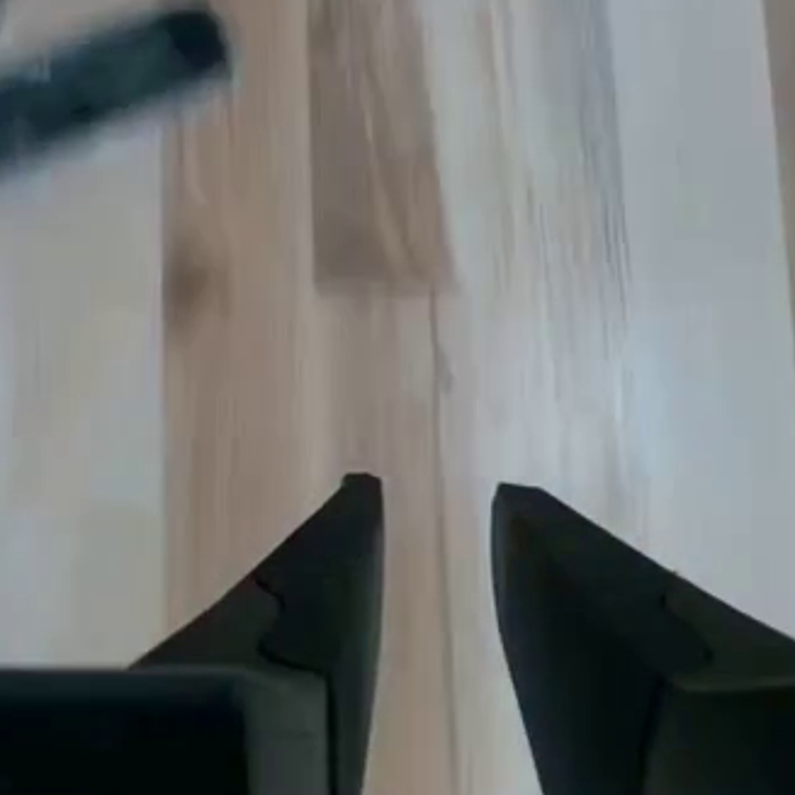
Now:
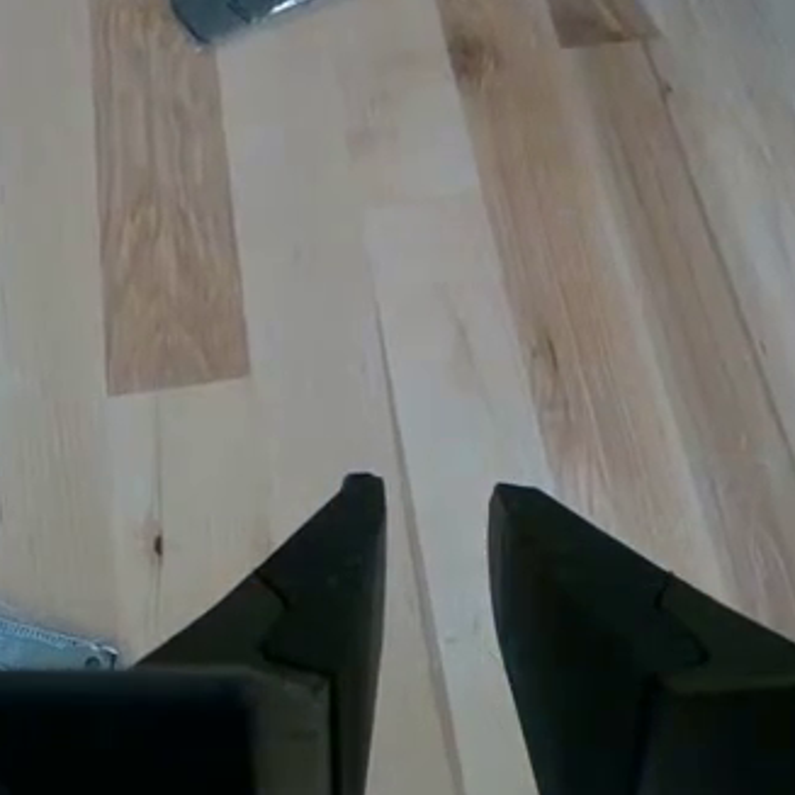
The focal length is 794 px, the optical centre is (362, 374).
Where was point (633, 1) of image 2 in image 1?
[432, 214]
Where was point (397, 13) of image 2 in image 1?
[108, 209]
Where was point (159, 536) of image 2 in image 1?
out of view
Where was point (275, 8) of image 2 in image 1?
out of view
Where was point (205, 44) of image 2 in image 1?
out of view
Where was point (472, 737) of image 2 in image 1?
out of view
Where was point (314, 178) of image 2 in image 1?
out of view
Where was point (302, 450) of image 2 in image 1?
out of view
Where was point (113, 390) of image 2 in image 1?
out of view
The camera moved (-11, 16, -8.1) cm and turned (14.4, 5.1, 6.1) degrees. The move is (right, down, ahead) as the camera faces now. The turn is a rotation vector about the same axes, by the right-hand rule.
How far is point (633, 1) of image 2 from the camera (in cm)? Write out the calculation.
Same point in image 1: (432, 214)
Lens distortion: small
With the camera's turn undone = (432, 214) rotated by (-14.4, -5.1, -6.1) degrees = (354, 413)
Shift in y = 413 - 1 = 412 px
Pixels from centre = 413 - 374 = 39 px
Depth = (focal length · move down - pixels from centre · move ahead) / shift = (794 · 16 - 39 · (-8.1)) / 412 = (12704 - (-315.9)) / 412 = 13019.9 / 412 = 31.6 cm
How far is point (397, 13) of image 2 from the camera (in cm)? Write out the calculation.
Same point in image 1: (108, 209)
Lens distortion: small
With the camera's turn undone = (108, 209) rotated by (-14.4, -5.1, -6.1) degrees = (26, 441)
Shift in y = 441 - 13 = 428 px
Pixels from centre = 441 - 374 = 67 px
Depth = (focal length · move down - pixels from centre · move ahead) / shift = (794 · 16 - 67 · (-8.1)) / 428 = (12704 - (-542.7)) / 428 = 13246.7 / 428 = 31.0 cm
